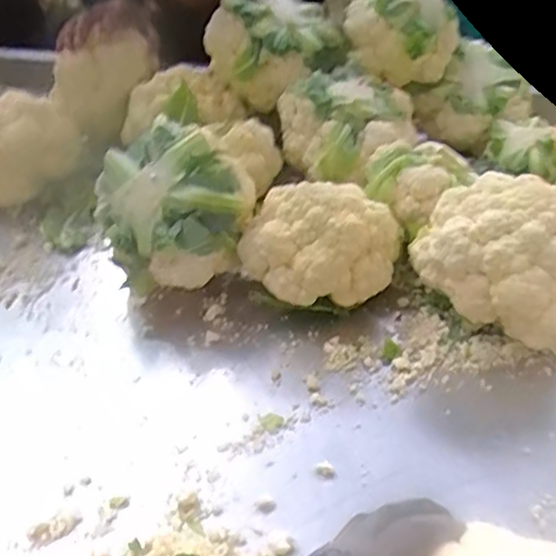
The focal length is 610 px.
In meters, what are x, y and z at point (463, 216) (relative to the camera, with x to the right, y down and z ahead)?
(0.184, -0.061, 0.605)

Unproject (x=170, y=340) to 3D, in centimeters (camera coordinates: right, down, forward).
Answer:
(-11.5, 6.7, 66.8)

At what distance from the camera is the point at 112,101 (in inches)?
38.02

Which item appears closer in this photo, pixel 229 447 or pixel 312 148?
pixel 229 447

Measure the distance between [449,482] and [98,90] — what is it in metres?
0.766

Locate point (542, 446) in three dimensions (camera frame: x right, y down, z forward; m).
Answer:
(0.232, 0.148, 0.533)

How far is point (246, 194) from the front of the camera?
67.8cm

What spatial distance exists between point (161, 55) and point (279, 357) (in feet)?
2.148

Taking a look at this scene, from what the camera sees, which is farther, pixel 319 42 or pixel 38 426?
pixel 319 42

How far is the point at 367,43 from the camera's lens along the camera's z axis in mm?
871

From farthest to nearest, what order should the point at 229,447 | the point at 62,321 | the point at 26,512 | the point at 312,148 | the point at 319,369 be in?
1. the point at 312,148
2. the point at 62,321
3. the point at 319,369
4. the point at 229,447
5. the point at 26,512

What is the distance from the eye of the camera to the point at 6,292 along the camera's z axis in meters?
0.743

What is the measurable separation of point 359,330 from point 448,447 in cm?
16.4

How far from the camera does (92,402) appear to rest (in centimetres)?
60.0

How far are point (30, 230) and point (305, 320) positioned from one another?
41.6 centimetres

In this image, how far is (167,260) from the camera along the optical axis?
0.654 metres

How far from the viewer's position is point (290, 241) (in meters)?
0.630

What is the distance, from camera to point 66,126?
91.6cm

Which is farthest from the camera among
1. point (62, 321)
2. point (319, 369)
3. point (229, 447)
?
point (62, 321)

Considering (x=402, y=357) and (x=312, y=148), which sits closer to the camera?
(x=402, y=357)

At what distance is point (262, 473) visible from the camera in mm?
523

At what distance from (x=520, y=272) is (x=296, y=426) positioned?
0.820ft

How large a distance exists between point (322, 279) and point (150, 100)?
0.441 m
